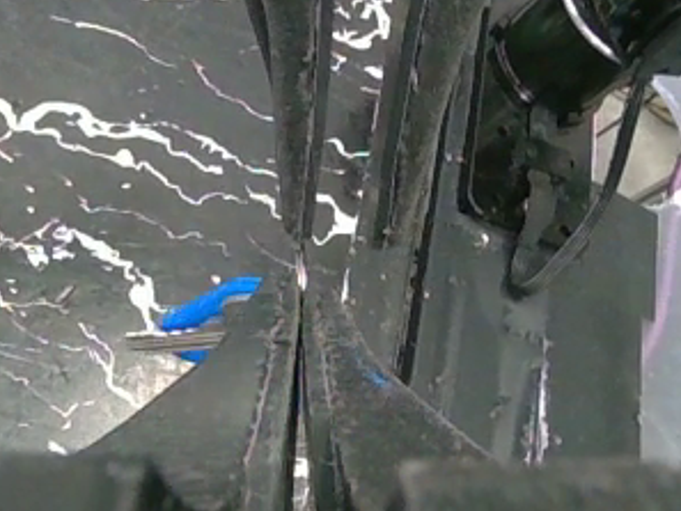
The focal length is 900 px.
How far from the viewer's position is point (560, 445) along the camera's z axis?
0.40 metres

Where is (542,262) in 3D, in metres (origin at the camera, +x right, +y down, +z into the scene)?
(0.094, 0.003, 0.423)

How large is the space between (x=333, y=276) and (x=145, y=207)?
0.08 meters

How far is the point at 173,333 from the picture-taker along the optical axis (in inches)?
13.00

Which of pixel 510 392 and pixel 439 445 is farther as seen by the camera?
pixel 510 392

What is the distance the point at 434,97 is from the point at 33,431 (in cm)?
21.9

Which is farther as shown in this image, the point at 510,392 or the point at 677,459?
the point at 677,459

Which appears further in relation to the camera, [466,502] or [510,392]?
[510,392]

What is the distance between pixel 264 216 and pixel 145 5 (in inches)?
4.19

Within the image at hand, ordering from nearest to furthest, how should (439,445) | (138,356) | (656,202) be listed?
(439,445) < (138,356) < (656,202)

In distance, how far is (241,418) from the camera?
0.09 m

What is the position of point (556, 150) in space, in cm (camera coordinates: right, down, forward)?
(10.6, -5.3, 44.6)

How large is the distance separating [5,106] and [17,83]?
0.01 meters

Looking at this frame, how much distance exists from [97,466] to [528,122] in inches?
17.06

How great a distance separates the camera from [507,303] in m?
0.41

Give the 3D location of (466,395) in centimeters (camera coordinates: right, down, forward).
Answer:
(5.3, 5.9, 38.7)

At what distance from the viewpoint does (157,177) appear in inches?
13.92

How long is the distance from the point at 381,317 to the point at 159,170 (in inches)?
4.43

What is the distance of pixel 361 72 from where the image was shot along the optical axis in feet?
1.39

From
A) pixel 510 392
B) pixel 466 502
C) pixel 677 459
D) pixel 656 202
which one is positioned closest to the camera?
pixel 466 502

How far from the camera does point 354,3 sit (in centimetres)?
43.6

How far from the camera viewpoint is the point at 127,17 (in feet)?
1.22

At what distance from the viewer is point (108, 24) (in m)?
0.37
